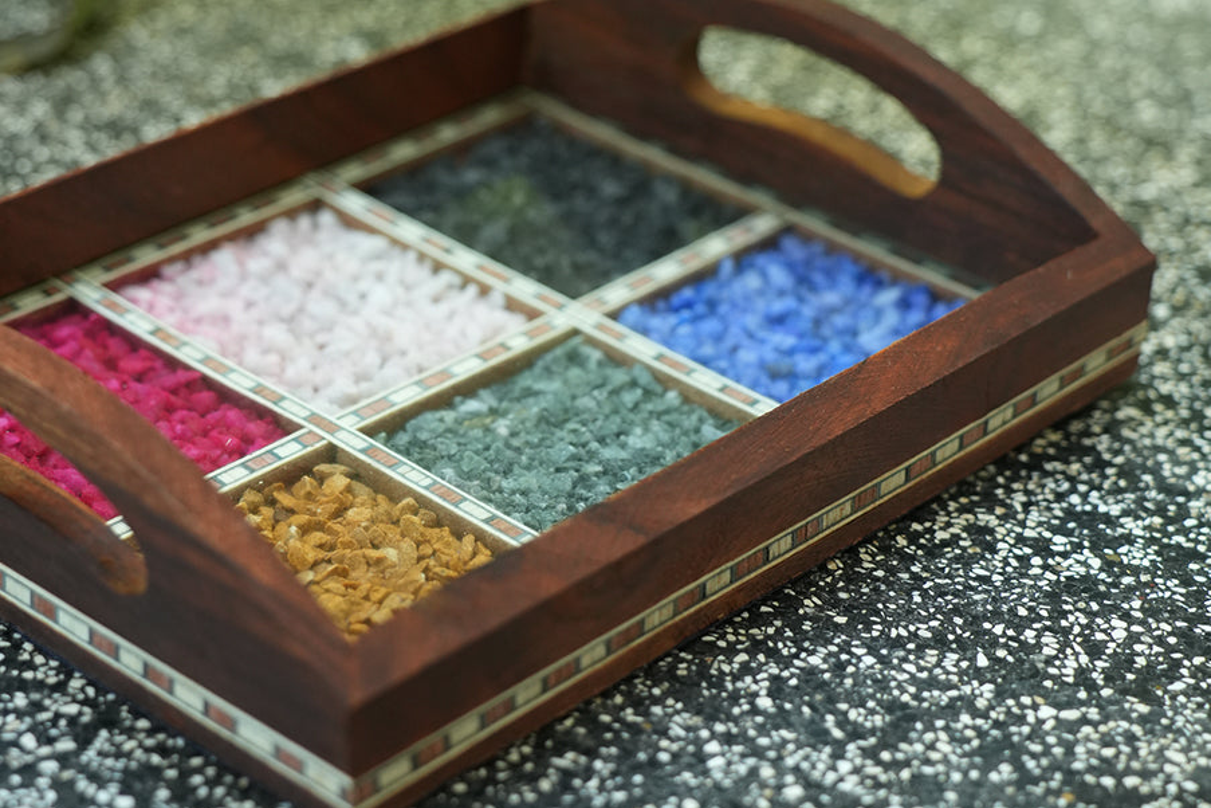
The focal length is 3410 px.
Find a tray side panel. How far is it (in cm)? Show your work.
Pixel: (787, 152)
Edges: (533, 12), (1099, 230)
Size in pixels = sqrt((1099 - 533)^2 + (230 - 12)^2) = 607 px
True size: about 15.0 cm
Depth = focal length * true size / size in pixels = 3410 * 15.0 / 607 = 84.3 cm
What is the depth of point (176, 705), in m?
0.678
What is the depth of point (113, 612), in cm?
68.0
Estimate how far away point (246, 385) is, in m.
0.757
